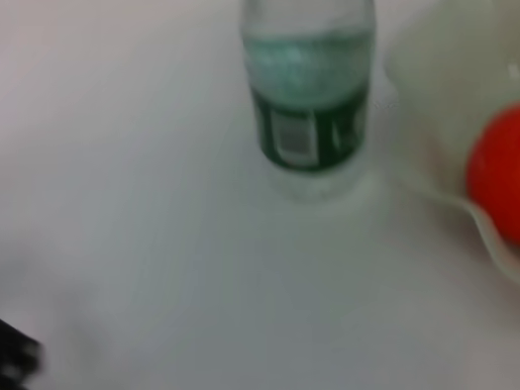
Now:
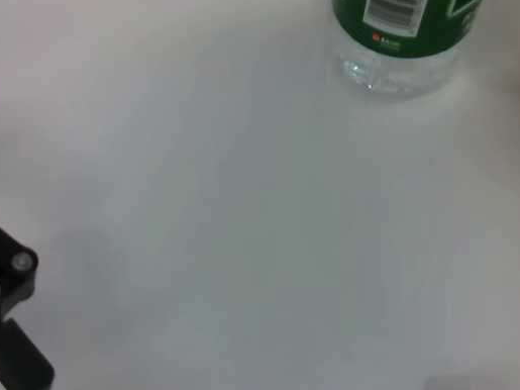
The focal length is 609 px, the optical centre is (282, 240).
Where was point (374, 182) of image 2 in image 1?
[305, 265]
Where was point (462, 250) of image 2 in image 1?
[375, 312]
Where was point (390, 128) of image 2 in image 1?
[316, 222]
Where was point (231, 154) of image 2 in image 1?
[196, 254]
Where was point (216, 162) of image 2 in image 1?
[184, 261]
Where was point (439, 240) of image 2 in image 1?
[357, 306]
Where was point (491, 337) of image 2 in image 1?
[398, 379]
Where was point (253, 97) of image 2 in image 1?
[211, 207]
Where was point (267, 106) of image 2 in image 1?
[221, 214]
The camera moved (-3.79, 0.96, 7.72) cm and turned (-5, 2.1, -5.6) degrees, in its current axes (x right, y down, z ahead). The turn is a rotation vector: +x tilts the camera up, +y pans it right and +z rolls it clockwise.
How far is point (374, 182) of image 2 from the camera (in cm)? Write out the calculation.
In image 1: (305, 265)
Lens distortion: small
Without the rotation = (305, 265) rotated by (5, -2.1, 5.6) degrees = (283, 213)
Disparity in x = 283 - 374 = -91 px
Pixels from centre = 283 - 282 = 1 px
Depth = (focal length · move right - pixels from centre · move ahead) / disparity = (609 · (-3.79) - 1 · 7.72) / (-91) = (-2308.11 - 7.72) / (-91) = -2315.83 / (-91) = 25.4 cm
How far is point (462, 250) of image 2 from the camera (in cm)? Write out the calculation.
In image 1: (375, 312)
Lens distortion: small
Without the rotation = (375, 312) rotated by (5, -2.1, 5.6) degrees = (347, 266)
Disparity in x = 347 - 462 = -115 px
Pixels from centre = 347 - 282 = 65 px
Depth = (focal length · move right - pixels from centre · move ahead) / disparity = (609 · (-3.79) - 65 · 7.72) / (-115) = (-2308.11 - 501.8) / (-115) = -2809.91 / (-115) = 24.4 cm
